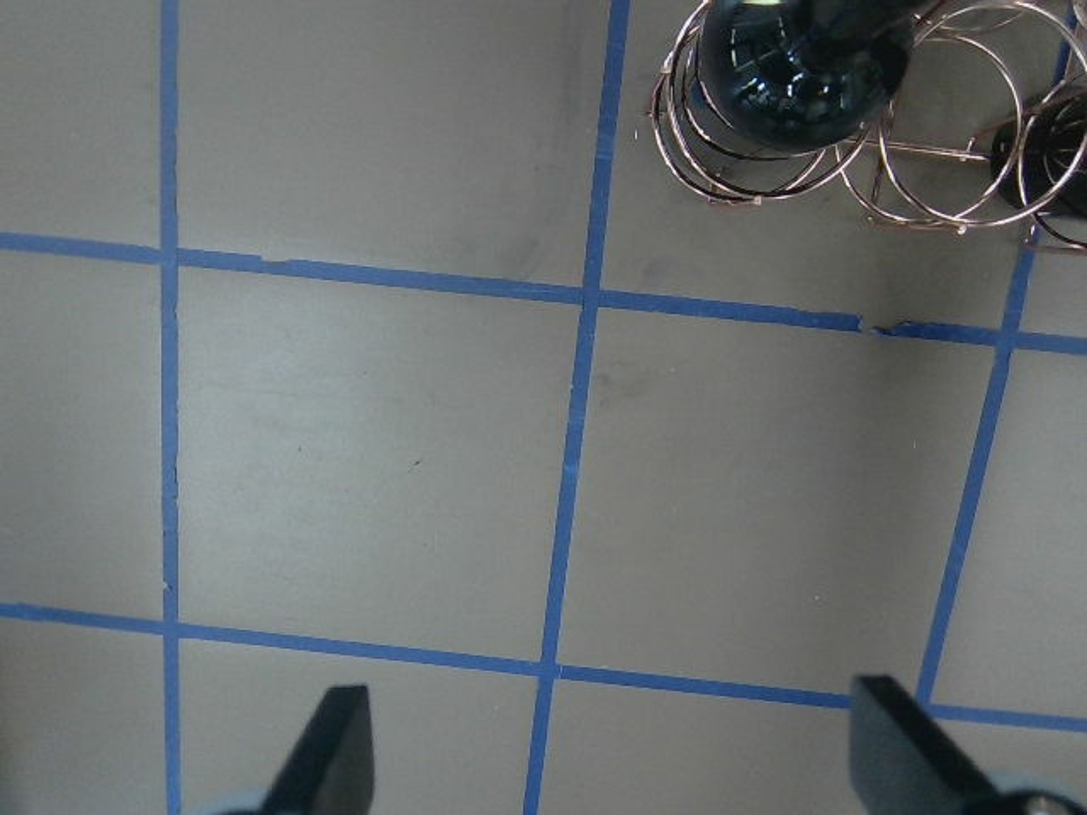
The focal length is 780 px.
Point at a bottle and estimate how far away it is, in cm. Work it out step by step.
Position in the image: (794, 72)
Opposite edges: (698, 76), (902, 76)
Apparent size = 902 - 698 = 204 px
Physical size ≈ 6.9 cm
Distance from the camera = focal length * physical size / apparent size = 780 * 6.9 / 204 = 26.4 cm
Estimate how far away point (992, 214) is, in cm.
43.1
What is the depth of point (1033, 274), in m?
0.437
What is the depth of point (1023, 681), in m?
0.493
